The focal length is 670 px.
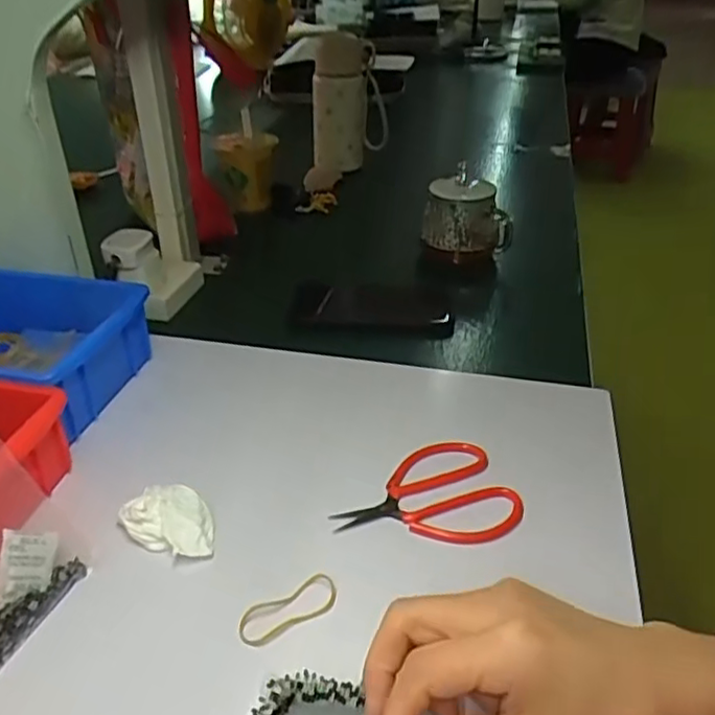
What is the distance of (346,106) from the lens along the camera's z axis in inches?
39.20

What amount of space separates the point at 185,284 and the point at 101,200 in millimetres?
418

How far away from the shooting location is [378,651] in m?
0.290

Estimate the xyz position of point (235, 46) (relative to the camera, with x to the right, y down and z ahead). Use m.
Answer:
(-0.313, -0.798, 1.719)

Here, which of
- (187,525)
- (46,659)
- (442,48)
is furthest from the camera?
(442,48)

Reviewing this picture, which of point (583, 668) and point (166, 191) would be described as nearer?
point (583, 668)

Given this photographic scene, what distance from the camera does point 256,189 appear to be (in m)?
0.907

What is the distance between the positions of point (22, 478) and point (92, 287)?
0.717 feet

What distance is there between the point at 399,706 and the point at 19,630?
0.203 metres

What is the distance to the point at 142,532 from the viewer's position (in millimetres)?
394

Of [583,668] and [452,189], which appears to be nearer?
[583,668]

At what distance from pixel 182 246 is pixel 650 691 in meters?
0.623

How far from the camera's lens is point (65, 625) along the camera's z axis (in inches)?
14.22

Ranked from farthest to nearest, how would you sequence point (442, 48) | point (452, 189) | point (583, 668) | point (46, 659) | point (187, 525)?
point (442, 48)
point (452, 189)
point (187, 525)
point (46, 659)
point (583, 668)

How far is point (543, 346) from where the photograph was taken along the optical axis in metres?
0.864

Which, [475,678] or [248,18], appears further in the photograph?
[248,18]

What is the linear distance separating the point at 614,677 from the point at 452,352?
368 millimetres

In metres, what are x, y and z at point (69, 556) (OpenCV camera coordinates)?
(-0.163, 0.112, 0.378)

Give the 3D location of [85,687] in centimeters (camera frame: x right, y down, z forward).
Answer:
(-14.2, 17.2, 34.9)

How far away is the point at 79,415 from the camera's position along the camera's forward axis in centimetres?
47.3

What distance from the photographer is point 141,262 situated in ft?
2.147

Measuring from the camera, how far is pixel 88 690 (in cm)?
35.0

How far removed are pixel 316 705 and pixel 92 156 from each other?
1.096m
